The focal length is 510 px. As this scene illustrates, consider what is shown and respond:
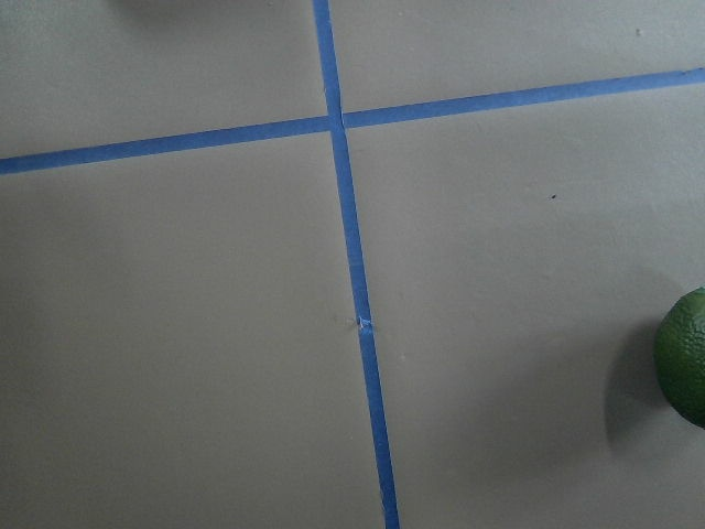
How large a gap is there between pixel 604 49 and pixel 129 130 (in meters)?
0.312

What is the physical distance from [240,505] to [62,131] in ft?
0.887

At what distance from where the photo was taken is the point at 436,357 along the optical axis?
0.344m

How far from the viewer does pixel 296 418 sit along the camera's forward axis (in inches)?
13.50

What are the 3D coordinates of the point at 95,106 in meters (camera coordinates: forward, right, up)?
(0.324, -0.163, 0.102)

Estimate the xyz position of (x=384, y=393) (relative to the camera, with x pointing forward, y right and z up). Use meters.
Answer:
(0.345, 0.022, -0.085)

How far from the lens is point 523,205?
1.113ft

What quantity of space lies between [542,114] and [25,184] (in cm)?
33.6

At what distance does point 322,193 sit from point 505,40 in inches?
6.08

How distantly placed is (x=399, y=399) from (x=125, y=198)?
0.729ft

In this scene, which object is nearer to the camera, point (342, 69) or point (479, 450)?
point (342, 69)

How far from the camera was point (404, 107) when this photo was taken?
0.332m

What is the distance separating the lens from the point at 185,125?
327 millimetres

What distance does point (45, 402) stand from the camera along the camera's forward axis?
33.5cm

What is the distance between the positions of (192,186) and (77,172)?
7.3 cm

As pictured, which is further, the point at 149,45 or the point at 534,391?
the point at 534,391

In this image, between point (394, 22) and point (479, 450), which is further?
point (479, 450)

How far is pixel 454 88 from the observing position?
33.2 cm

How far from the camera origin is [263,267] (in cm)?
33.5

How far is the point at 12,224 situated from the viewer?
0.327m

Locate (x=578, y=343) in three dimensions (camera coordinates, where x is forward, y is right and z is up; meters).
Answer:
(0.347, 0.153, -0.051)
